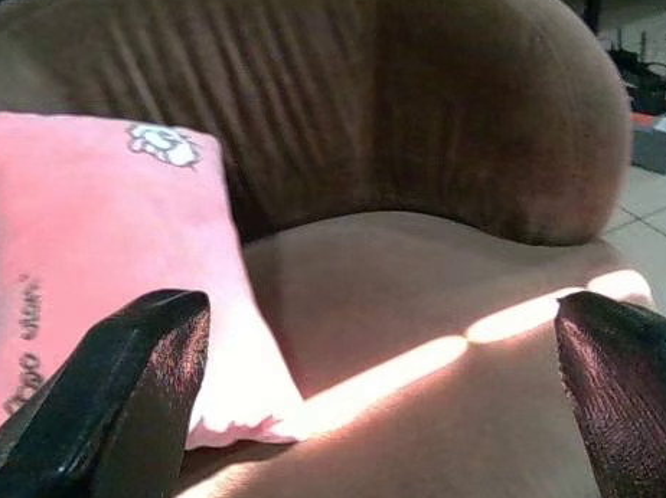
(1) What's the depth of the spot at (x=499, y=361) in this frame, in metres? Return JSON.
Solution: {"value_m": 0.591}
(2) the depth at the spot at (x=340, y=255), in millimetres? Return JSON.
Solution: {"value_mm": 773}
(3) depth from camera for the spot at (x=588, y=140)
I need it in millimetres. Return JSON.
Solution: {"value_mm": 674}
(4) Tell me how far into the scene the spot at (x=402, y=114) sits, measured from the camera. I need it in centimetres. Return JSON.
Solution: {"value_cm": 78.5}
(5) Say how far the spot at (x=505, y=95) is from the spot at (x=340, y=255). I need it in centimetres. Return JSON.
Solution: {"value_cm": 28.2}
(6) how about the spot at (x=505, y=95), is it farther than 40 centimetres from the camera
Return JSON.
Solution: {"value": true}
